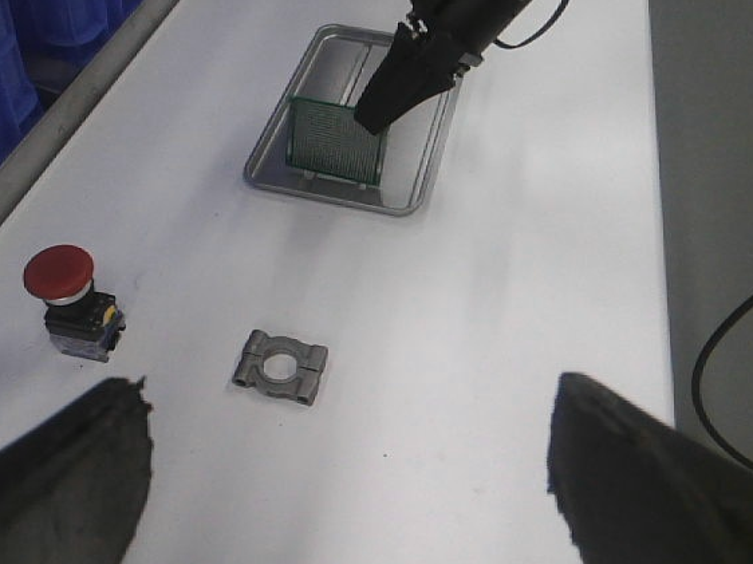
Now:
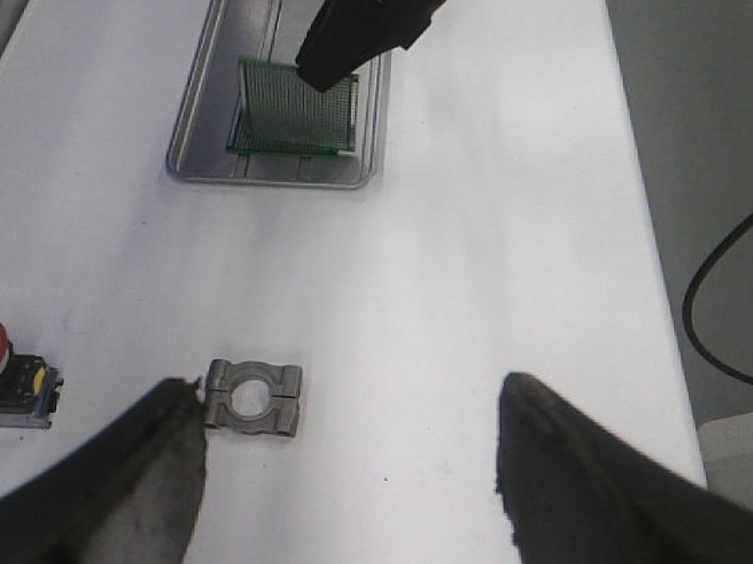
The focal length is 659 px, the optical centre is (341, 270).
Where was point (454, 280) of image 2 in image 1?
[477, 303]
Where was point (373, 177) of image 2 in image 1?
[419, 208]
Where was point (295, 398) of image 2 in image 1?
[317, 372]
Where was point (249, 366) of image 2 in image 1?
[283, 340]
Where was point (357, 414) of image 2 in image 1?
[370, 398]
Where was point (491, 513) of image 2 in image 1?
[476, 500]
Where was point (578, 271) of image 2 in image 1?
[592, 313]
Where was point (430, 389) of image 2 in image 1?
[440, 388]
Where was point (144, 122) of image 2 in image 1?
[231, 137]
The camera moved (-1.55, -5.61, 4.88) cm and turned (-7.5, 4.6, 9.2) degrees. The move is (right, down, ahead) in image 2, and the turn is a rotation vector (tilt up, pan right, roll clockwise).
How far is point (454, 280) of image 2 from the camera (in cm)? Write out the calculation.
In image 1: (477, 303)
Lens distortion: small
Corrected for the turn = (477, 303) rotated by (7.5, -4.6, -9.2) degrees = (420, 199)
Disparity in y = 199 - 280 = -81 px
Pixels from centre = 199 - 270 = -71 px
Depth = (focal length * move down - pixels from centre * move ahead) / disparity = (659 * (-5.61) - (-71) * 4.88) / (-81) = (-3696.99 - (-346.48)) / (-81) = -3350.51 / (-81) = 41.4 cm
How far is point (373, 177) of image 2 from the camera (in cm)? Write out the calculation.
In image 1: (419, 208)
Lens distortion: small
Corrected for the turn = (419, 208) rotated by (7.5, -4.6, -9.2) degrees = (349, 113)
Disparity in y = 113 - 177 = -64 px
Pixels from centre = 113 - 270 = -157 px
Depth = (focal length * move down - pixels from centre * move ahead) / disparity = (659 * (-5.61) - (-157) * 4.88) / (-64) = (-3696.99 - (-766.16)) / (-64) = -2930.83 / (-64) = 45.8 cm
